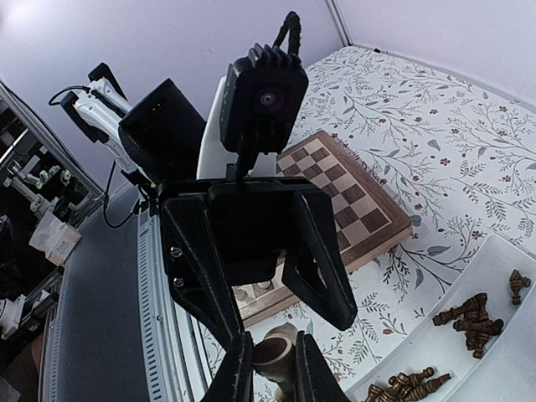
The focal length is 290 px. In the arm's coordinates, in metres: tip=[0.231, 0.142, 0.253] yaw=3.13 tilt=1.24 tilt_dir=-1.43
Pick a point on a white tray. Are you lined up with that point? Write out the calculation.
White tray: pixel (488, 264)
Where the gripper would land if lowered straight down: (365, 386)
Gap right in the image ≈ 0.178 m
Gap up in the image ≈ 0.099 m
Image right, in the arm's axes = (cos(yaw), sin(yaw)) = (cos(3.13), sin(3.13)) = (-1.000, 0.012)
Image up, in the arm's axes = (-sin(yaw), cos(yaw)) = (-0.012, -1.000)
Move = gap right · image right + gap up · image up = 0.178 · (-1.000, 0.012) + 0.099 · (-0.012, -1.000) = (-0.179, -0.097) m
New position = tip + move = (0.231, 0.142) + (-0.179, -0.097) = (0.052, 0.045) m
Length of the move = √((-0.179)² + (-0.097)²) = 0.204 m
Lined up (within 0.02 m)? 0.204 ≥ 0.02, so no
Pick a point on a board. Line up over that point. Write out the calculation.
Board: pixel (371, 222)
Where the gripper would land if lowered straight down: (365, 386)
Gap right in the image ≈ 0.049 m
Gap up in the image ≈ 0.205 m
Image right, in the arm's axes = (cos(yaw), sin(yaw)) = (cos(3.13), sin(3.13)) = (-1.000, 0.012)
Image up, in the arm's axes = (-sin(yaw), cos(yaw)) = (-0.012, -1.000)
Move = gap right · image right + gap up · image up = 0.049 · (-1.000, 0.012) + 0.205 · (-0.012, -1.000) = (-0.051, -0.204) m
New position = tip + move = (0.231, 0.142) + (-0.051, -0.204) = (0.180, -0.062) m
Length of the move = √((-0.051)² + (-0.204)²) = 0.210 m
Lined up already (within 0.02 m)? 0.210 ≥ 0.02, so no
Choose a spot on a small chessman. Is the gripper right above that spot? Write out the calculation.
Small chessman: pixel (408, 389)
Where the gripper would land if lowered straight down: (365, 386)
Gap right in the image ≈ 0.045 m
Gap up in the image ≈ -0.012 m
Image right, in the arm's axes = (cos(yaw), sin(yaw)) = (cos(3.13), sin(3.13)) = (-1.000, 0.012)
Image up, in the arm's axes = (-sin(yaw), cos(yaw)) = (-0.012, -1.000)
Move = gap right · image right + gap up · image up = 0.045 · (-1.000, 0.012) + (-0.012) · (-0.012, -1.000) = (-0.045, 0.013) m
New position = tip + move = (0.231, 0.142) + (-0.045, 0.013) = (0.186, 0.155) m
Length of the move = √((-0.045)² + 0.013²) = 0.047 m
Lined up (within 0.02 m)? 0.047 ≥ 0.02, so no
